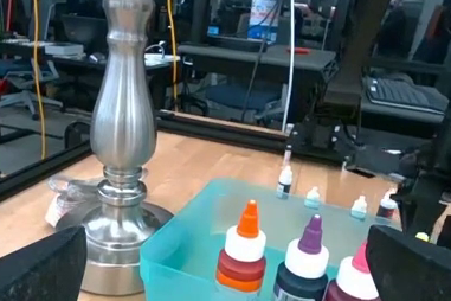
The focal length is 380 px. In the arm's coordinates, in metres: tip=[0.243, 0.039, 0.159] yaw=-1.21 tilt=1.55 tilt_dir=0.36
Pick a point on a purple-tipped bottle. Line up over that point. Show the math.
Purple-tipped bottle: pixel (302, 277)
Where the gripper would land: below the picture
Error right in the picture ~ 0.077 m
Error up in the picture ~ 0.129 m
Picture right, in the arm's axes = (cos(yaw), sin(yaw)) = (cos(-1.21), sin(-1.21)) = (0.353, -0.936)
Picture up, in the arm's axes = (-sin(yaw), cos(yaw)) = (0.936, 0.353)
Move = error right * picture right + error up * picture up = 0.077 * (0.353, -0.936) + 0.129 * (0.936, 0.353) = (0.148, -0.027) m
New position = tip + move = (0.243, 0.039) + (0.148, -0.027) = (0.391, 0.012) m
Distance to move = sqrt(0.148**2 + (-0.027)**2) = 0.150 m
Lined up to begin with (within 0.02 m)? 0.150 >= 0.02, so no
